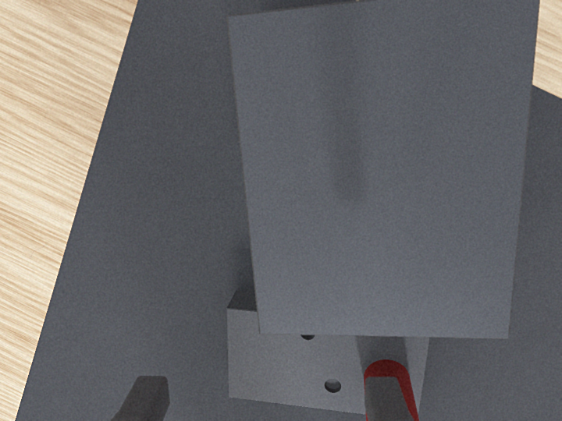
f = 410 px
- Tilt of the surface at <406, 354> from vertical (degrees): 90
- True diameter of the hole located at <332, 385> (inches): 0.4
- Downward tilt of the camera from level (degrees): 71
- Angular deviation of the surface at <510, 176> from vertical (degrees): 90
